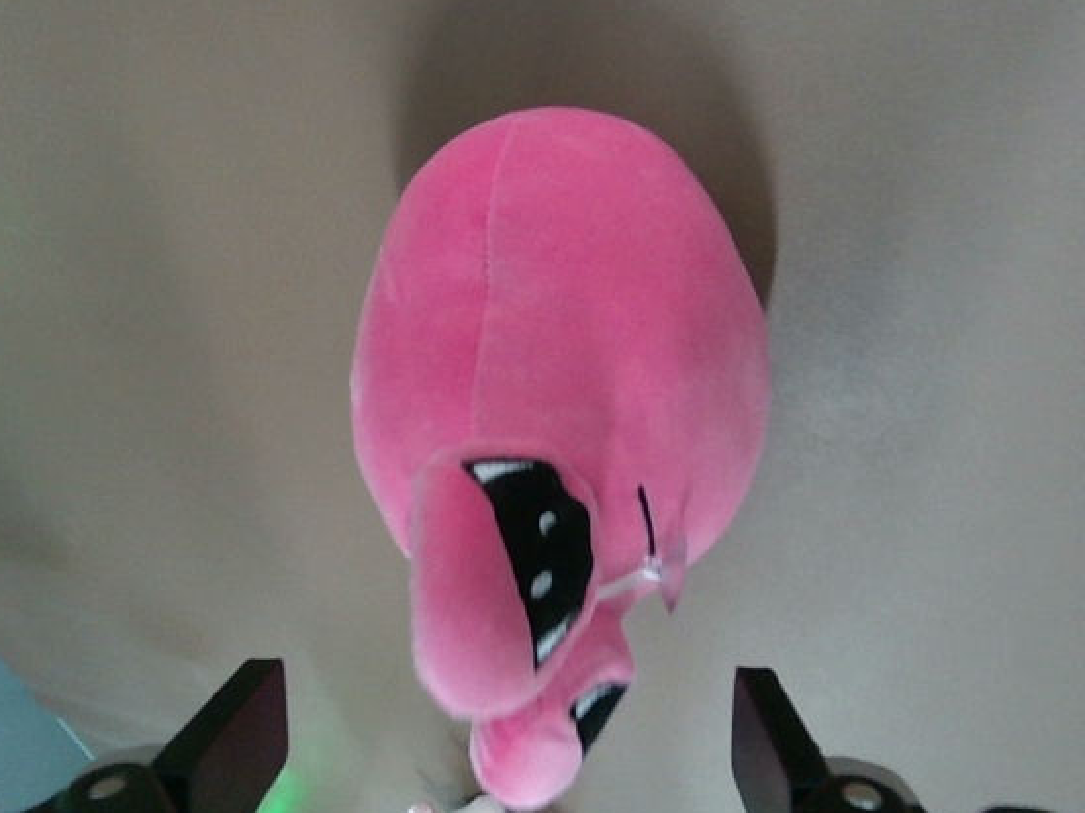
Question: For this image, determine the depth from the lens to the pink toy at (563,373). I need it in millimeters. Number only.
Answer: 194

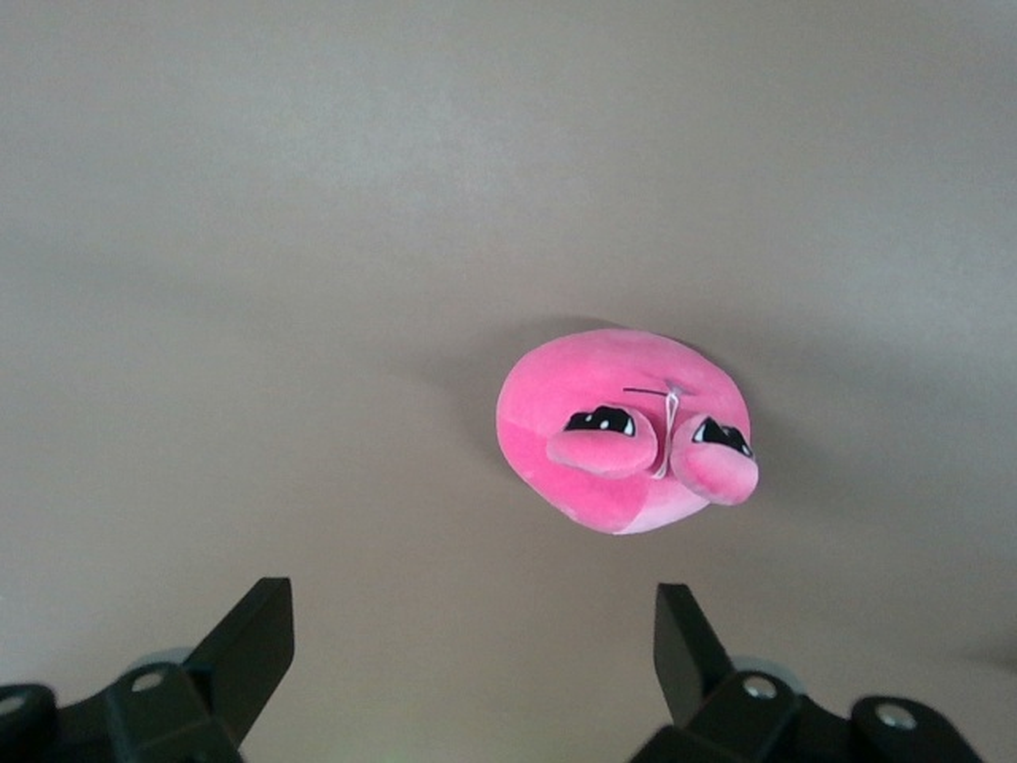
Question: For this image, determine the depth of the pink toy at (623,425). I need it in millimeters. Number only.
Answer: 353

